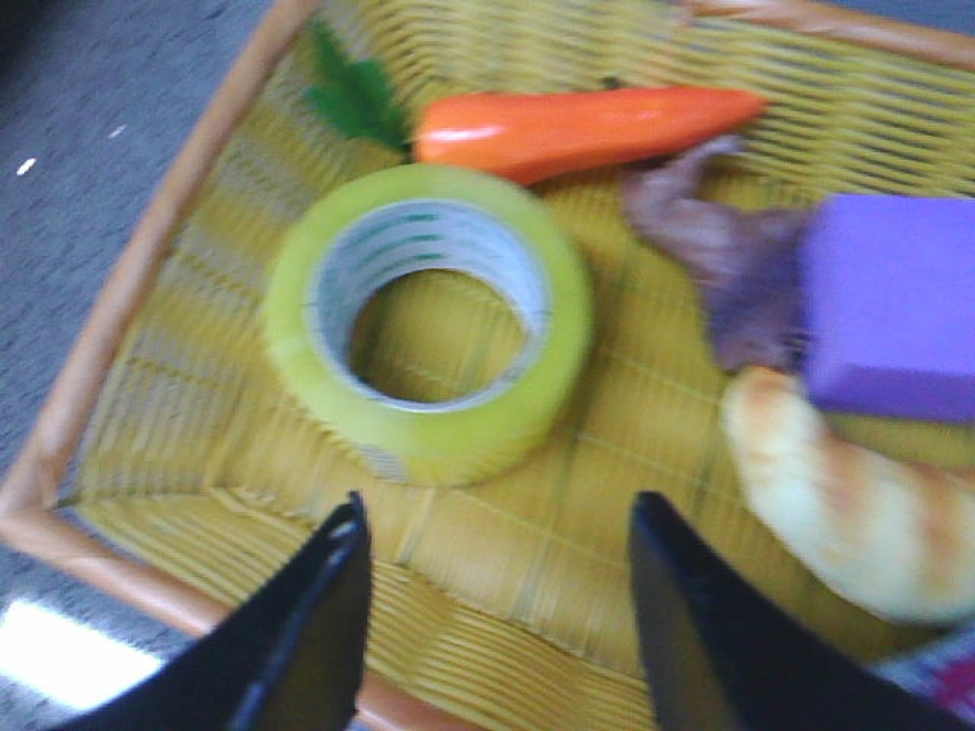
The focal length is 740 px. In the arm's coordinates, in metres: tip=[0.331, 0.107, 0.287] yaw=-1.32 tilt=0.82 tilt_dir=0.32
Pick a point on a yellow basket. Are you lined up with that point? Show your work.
Yellow basket: pixel (503, 612)
Where the gripper would land if lowered straight down: (527, 638)
Gap right in the picture ≈ -0.009 m
Gap up in the picture ≈ 0.010 m
Picture right, in the arm's axes = (cos(yaw), sin(yaw)) = (cos(-1.32), sin(-1.32)) = (0.248, -0.969)
Picture up, in the arm's axes = (-sin(yaw), cos(yaw)) = (0.969, 0.248)
Move = gap right · picture right + gap up · picture up = -0.009 · (0.248, -0.969) + 0.010 · (0.969, 0.248) = (0.007, 0.011) m
Goal = tip + move = (0.331, 0.107) + (0.007, 0.011) = (0.338, 0.118) m
Length of the move = √(0.007² + 0.011²) = 0.013 m
Lined up (within 0.02 m)? 0.013 < 0.02, so yes
